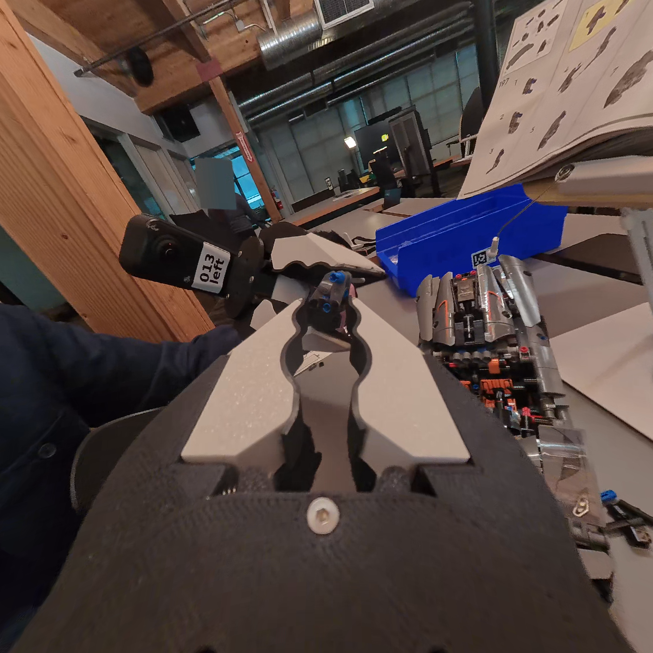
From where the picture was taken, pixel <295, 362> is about eleven centimetres away.
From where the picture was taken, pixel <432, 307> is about thirty-one centimetres away.
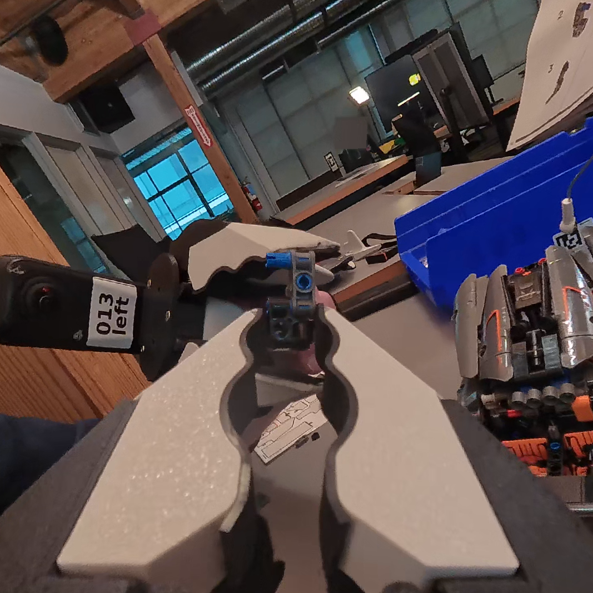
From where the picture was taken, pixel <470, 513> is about seven centimetres away.
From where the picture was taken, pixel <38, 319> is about twenty-three centimetres away.
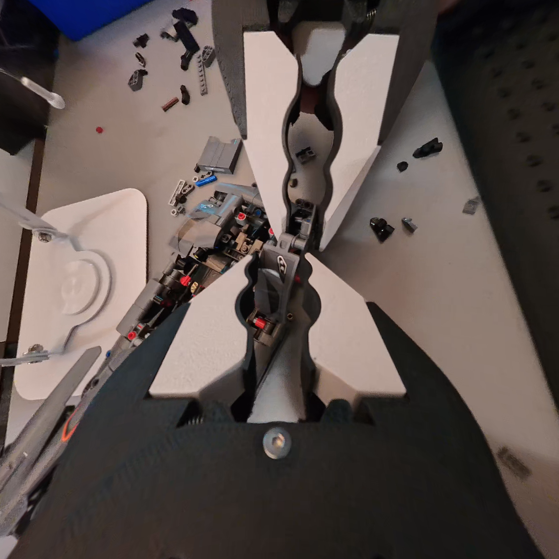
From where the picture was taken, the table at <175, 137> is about twenty-nine centimetres away.
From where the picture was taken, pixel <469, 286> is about nineteen centimetres away.
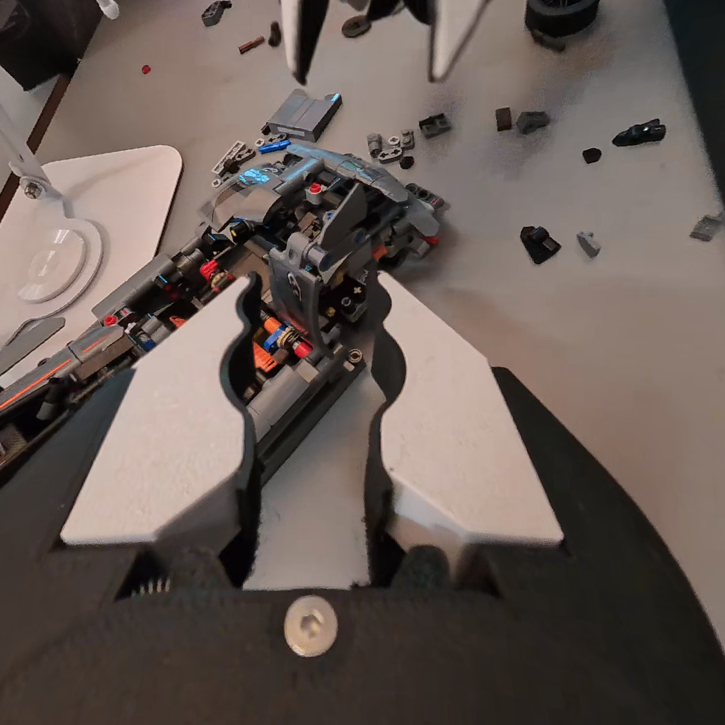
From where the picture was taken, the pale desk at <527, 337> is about twenty-two centimetres away.
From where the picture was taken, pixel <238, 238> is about twenty-two centimetres away.
